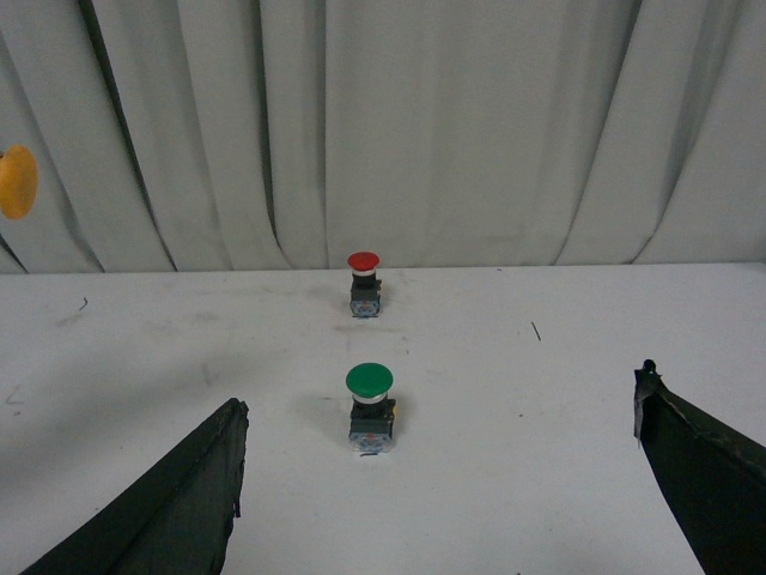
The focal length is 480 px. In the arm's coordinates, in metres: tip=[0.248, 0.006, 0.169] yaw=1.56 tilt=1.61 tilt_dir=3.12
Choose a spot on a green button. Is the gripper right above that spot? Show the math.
Green button: pixel (369, 409)
Where the gripper would land: below the image
Offset right in the image ~ -0.023 m
Offset up in the image ~ 0.220 m
Image right, in the arm's axes = (cos(yaw), sin(yaw)) = (cos(1.56), sin(1.56)) = (0.011, 1.000)
Image up, in the arm's axes = (-sin(yaw), cos(yaw)) = (-1.000, 0.011)
Move = offset right * image right + offset up * image up = -0.023 * (0.011, 1.000) + 0.220 * (-1.000, 0.011) = (-0.220, -0.021) m
New position = tip + move = (0.248, 0.006) + (-0.220, -0.021) = (0.028, -0.015) m
Distance to move = sqrt((-0.220)**2 + (-0.021)**2) = 0.221 m
Lined up (within 0.02 m)? 0.221 >= 0.02, so no
